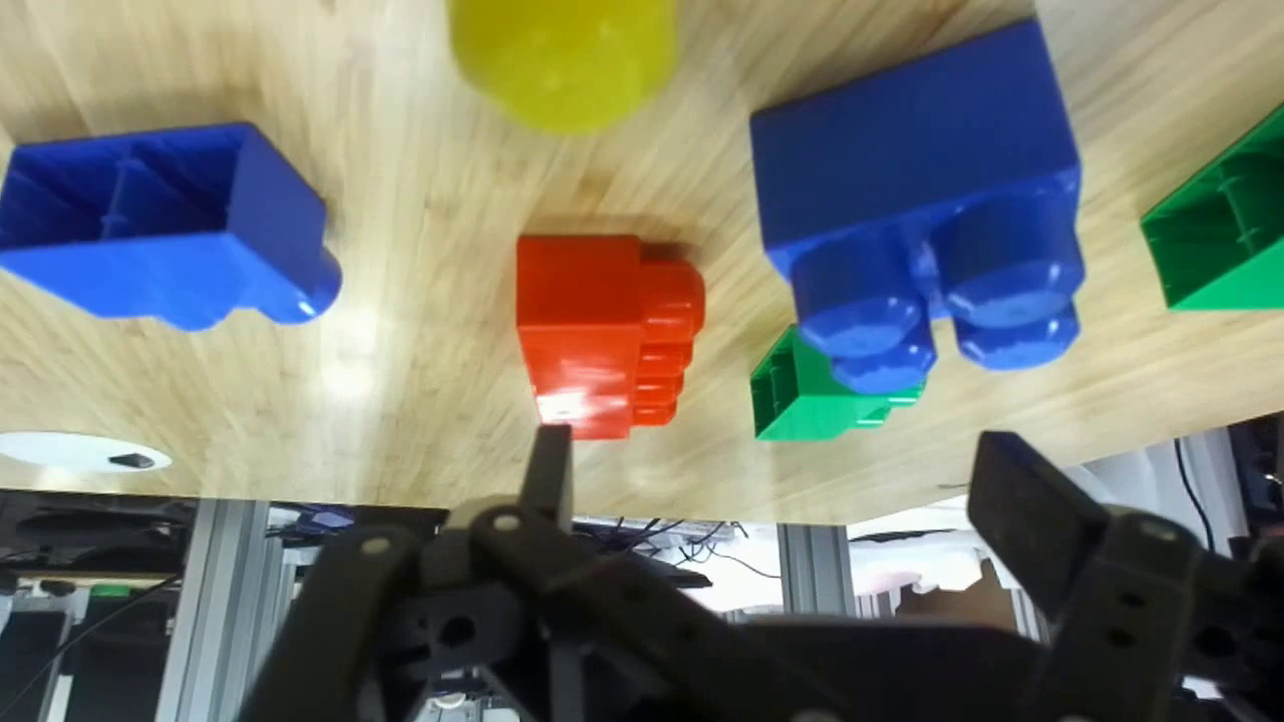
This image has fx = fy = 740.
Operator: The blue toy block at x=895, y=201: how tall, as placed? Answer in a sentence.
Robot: It stands 2.4 in high.
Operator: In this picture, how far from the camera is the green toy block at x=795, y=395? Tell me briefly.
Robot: Roughly 11.3 in.
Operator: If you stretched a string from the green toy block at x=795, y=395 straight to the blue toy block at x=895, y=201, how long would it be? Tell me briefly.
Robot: Around 5.7 in.
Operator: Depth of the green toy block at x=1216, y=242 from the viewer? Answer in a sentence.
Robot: The camera is 8.0 in from the green toy block at x=1216, y=242.
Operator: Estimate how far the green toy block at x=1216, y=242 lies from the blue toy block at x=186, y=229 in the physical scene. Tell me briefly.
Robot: Roughly 10.8 in in a straight line.
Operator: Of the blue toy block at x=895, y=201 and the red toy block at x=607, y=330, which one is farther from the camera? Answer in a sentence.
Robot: That's the red toy block.
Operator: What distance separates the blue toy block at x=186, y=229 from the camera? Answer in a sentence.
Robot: The depth is 7.4 in.
